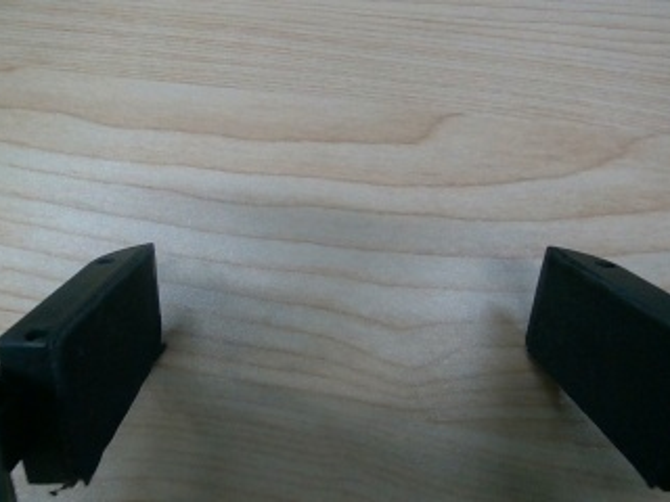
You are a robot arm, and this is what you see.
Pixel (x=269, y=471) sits three inches from the camera.
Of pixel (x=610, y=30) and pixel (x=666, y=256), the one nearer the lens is pixel (x=666, y=256).
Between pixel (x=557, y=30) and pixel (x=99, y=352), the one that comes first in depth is pixel (x=99, y=352).
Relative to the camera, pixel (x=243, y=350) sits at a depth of four inches.
